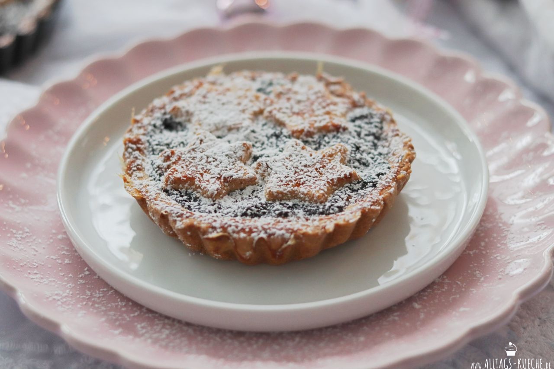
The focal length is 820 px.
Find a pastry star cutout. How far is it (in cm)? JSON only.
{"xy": [306, 173], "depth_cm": 32.0}
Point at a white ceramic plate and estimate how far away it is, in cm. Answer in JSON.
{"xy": [300, 282], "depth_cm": 30.6}
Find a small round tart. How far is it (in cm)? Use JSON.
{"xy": [265, 163], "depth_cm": 32.3}
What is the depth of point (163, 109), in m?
0.357
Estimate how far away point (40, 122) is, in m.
0.377
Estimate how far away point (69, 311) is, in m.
0.293
